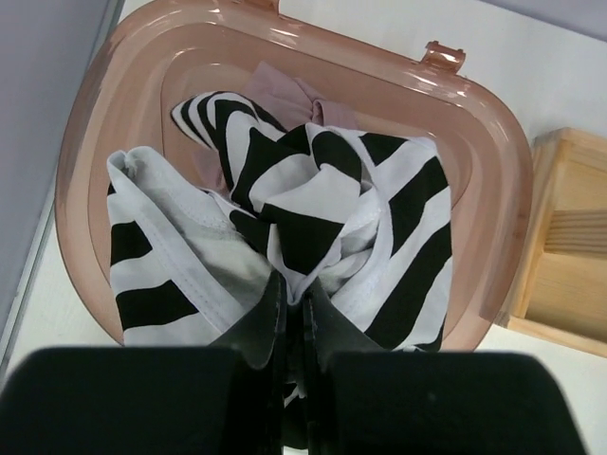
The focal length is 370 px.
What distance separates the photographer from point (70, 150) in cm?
32.3

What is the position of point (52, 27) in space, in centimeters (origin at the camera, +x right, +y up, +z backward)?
(-27.1, 21.9, -39.4)

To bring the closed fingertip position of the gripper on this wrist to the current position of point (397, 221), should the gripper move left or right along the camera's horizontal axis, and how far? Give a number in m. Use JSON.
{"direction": "right", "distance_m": 0.042}

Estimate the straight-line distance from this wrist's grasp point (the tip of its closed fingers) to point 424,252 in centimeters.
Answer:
6.0

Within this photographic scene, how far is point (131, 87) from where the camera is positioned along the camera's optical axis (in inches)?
14.08

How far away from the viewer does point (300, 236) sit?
136 mm

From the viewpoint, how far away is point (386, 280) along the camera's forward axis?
0.154 m

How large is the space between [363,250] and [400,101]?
290 millimetres

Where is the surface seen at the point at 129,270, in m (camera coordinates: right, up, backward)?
(-0.072, -0.016, -0.151)

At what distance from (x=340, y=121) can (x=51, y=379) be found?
15.49 inches

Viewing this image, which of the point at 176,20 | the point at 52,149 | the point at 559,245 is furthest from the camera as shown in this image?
the point at 52,149

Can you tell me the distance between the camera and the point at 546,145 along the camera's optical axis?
1.407ft

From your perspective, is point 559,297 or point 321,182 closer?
point 321,182

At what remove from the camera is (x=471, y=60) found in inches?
18.06

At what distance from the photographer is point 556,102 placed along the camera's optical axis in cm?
46.4

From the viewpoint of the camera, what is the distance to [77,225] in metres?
0.325

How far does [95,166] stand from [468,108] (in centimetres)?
35.9

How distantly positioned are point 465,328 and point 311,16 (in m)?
0.396

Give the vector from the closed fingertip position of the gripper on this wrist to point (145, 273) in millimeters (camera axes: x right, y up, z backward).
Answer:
(-63, 2, 0)

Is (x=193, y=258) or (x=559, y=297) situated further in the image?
(x=559, y=297)

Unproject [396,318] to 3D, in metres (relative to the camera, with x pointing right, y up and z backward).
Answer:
(0.039, -0.038, -0.158)

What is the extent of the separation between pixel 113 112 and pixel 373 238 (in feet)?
1.021

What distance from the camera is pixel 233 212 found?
5.62 inches

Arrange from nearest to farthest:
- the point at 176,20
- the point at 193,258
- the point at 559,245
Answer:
1. the point at 193,258
2. the point at 176,20
3. the point at 559,245

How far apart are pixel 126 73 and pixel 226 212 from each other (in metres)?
0.284

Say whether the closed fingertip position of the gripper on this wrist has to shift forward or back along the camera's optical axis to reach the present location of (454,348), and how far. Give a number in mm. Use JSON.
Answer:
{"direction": "back", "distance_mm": 115}

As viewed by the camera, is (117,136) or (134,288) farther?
(117,136)
